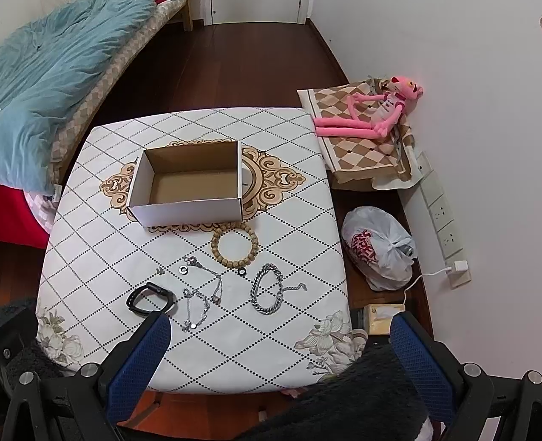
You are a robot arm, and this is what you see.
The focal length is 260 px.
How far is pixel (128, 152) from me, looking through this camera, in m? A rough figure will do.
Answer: Its depth is about 0.51 meters.
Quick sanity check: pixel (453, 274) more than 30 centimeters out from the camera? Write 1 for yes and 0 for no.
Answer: 1
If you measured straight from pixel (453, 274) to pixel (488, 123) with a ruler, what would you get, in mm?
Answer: 436 millimeters or so.
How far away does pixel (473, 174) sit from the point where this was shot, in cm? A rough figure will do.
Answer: Approximately 53 centimeters.
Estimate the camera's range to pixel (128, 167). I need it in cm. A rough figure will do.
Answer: Somewhere near 49 centimeters.
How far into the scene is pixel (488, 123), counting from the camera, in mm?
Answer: 447 millimeters from the camera.
